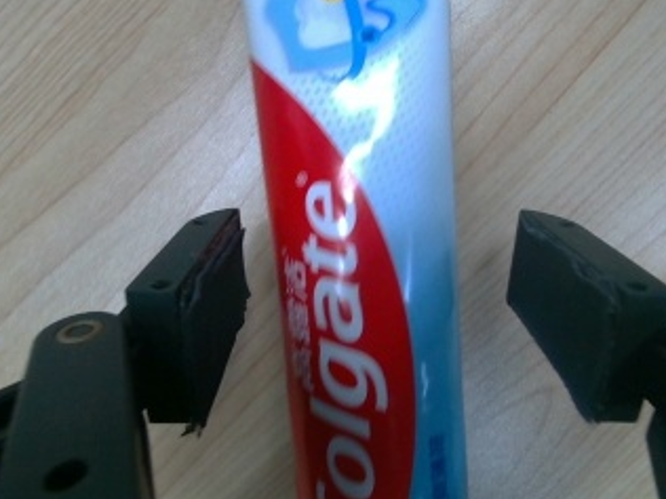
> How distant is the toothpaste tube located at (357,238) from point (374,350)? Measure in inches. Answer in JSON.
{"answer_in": 0.8}
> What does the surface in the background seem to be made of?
Light-coloured wood
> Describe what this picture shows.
A red, white and blue Colgate toothpaste tube lies on a light wood-grain surface between two black gripper fingers.
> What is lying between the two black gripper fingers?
A Colgate toothpaste tube
